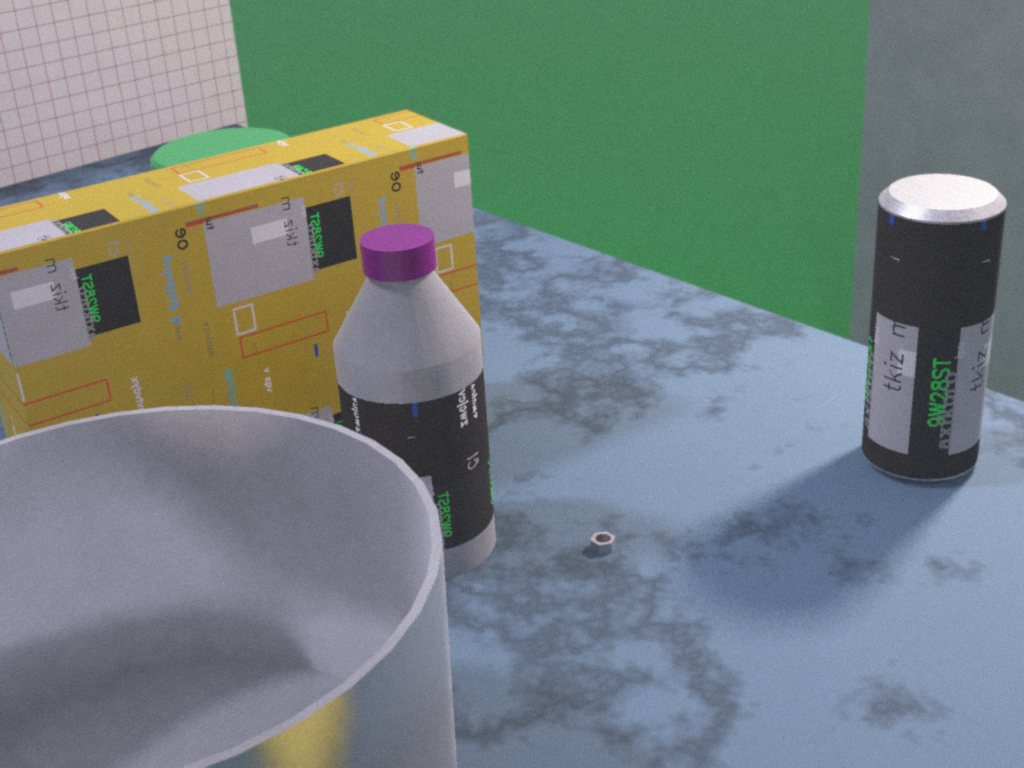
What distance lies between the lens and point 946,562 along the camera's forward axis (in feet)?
1.916

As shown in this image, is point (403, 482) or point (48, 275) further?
point (48, 275)

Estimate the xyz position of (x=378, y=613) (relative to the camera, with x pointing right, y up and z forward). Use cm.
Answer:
(-4.8, -8.3, 50.2)

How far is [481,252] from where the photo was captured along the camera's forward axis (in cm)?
92.3

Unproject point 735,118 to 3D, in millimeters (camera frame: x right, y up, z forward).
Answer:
(554, 658, 3432)

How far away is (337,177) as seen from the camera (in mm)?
610

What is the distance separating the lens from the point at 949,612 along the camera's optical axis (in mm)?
554

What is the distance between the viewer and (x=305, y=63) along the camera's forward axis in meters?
4.169

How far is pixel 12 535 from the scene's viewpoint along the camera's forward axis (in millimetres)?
496

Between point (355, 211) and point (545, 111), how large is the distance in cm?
302.8

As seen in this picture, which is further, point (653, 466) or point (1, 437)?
point (1, 437)

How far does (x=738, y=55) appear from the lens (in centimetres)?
396.6

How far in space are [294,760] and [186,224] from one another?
29.1 centimetres

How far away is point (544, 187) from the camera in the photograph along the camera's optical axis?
10.039ft

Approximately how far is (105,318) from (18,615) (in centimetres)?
12.9

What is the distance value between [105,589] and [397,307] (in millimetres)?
155
